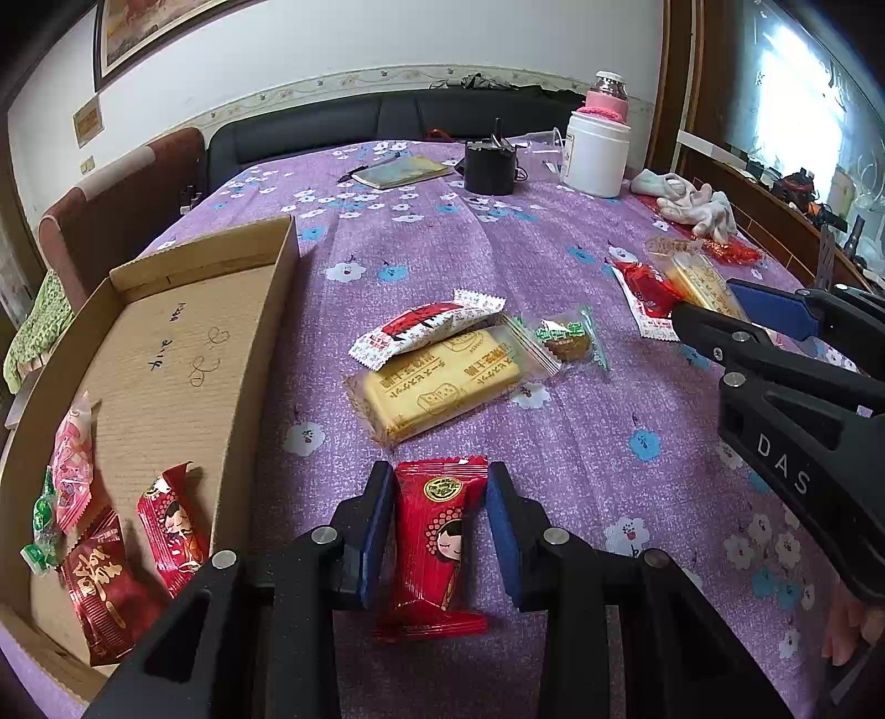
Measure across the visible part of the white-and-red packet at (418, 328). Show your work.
Physical size ~ 8.4 cm
Opposite edges: (351, 356), (499, 297)
Size in the image = sqrt((499 - 351)**2 + (356 - 297)**2) = 159 px
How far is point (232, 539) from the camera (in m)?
0.09
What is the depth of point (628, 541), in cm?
10.8
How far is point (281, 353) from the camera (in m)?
0.17
